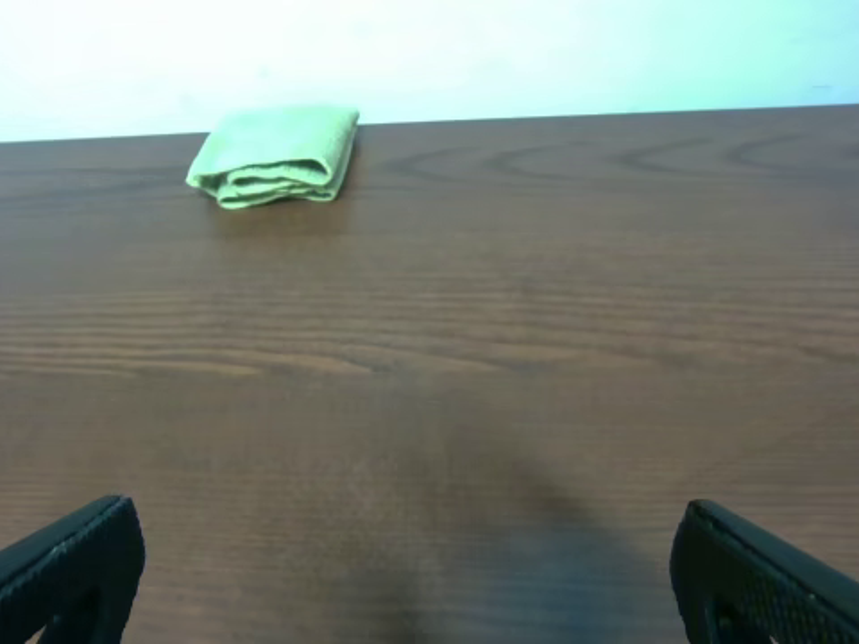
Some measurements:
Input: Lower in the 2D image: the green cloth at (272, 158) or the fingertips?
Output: the fingertips
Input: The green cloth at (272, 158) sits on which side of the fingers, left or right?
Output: left
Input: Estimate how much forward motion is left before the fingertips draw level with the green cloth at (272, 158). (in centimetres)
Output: 39.1
